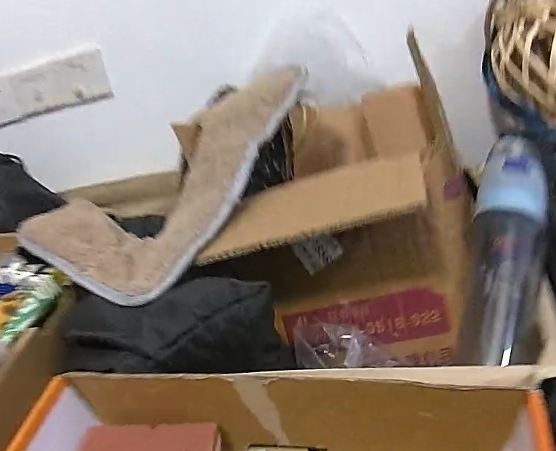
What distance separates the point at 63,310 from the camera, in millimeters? The depth is 478 millimeters.
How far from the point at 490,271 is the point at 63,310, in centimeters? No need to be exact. The distance is about 39 centimeters.
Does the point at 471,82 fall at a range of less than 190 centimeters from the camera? Yes.
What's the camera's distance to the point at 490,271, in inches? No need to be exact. It's 17 inches away.
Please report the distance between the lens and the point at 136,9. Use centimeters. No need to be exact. The depth is 77 centimeters.
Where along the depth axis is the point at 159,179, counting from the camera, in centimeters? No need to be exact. 85 centimeters, roughly.
